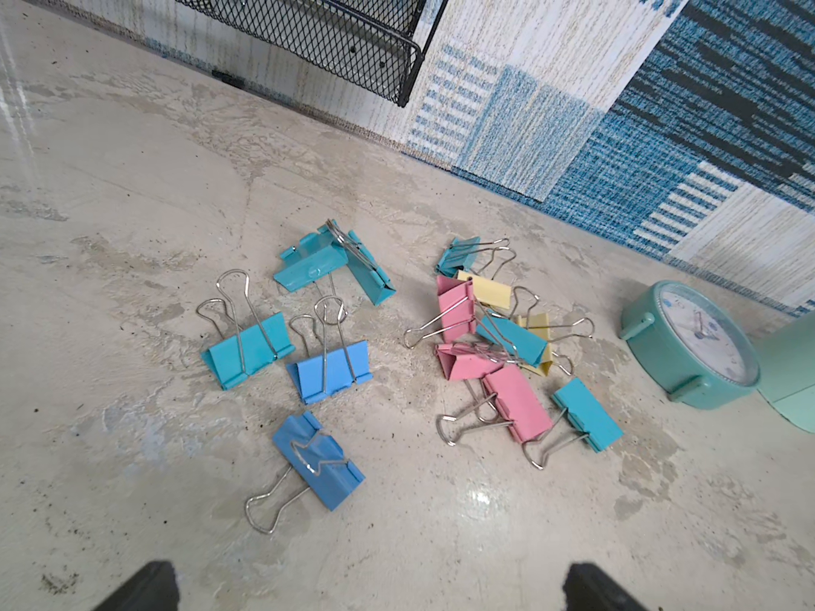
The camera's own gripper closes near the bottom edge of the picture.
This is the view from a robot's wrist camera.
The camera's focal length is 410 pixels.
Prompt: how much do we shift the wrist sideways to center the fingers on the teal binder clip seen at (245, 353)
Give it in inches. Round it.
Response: left by 3 in

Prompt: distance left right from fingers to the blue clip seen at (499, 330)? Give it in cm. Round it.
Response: right by 9 cm

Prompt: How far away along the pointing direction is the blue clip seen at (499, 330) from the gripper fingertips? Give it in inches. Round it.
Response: about 8 in

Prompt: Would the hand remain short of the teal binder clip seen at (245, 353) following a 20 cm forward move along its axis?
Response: no

